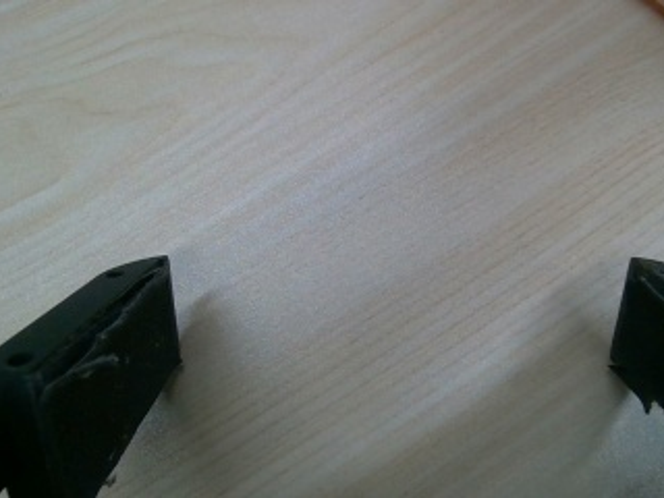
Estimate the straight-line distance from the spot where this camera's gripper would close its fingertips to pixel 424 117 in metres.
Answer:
0.041

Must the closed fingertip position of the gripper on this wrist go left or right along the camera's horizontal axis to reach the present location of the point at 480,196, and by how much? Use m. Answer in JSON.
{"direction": "right", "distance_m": 0.020}

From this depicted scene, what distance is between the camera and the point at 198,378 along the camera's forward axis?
9.6 cm

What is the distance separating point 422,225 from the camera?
0.342ft

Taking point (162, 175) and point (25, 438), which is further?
point (162, 175)

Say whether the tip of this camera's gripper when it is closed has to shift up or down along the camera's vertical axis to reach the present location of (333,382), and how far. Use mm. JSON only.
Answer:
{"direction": "down", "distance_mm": 22}

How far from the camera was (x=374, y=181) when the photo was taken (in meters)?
0.108

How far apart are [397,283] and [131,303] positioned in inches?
2.12

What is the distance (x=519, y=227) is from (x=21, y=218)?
11.8 centimetres

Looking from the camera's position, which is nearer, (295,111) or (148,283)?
(148,283)

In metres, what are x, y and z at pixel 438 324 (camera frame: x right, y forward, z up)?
(0.023, 0.097, -0.016)

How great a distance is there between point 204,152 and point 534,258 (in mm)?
83

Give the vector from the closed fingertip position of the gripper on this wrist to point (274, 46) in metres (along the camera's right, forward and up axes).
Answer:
(-0.031, 0.011, 0.062)

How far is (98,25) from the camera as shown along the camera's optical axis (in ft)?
0.420

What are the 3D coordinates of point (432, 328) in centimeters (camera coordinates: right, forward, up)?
(2.2, 9.6, -1.7)

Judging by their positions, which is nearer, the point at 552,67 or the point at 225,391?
the point at 225,391

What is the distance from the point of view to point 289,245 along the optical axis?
0.342 ft

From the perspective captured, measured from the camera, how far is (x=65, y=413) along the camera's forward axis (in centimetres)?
5.9

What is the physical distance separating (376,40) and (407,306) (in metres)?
0.073

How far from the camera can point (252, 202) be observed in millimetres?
108

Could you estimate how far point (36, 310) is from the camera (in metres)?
0.103

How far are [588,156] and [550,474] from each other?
2.89 inches

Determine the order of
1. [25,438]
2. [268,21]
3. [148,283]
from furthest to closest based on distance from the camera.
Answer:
[268,21] → [148,283] → [25,438]

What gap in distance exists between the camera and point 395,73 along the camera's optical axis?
0.387 ft

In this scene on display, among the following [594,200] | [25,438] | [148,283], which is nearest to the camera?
[25,438]

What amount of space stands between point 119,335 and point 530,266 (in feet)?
0.273

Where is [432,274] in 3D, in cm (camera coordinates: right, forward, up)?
(2.3, 10.0, -0.6)
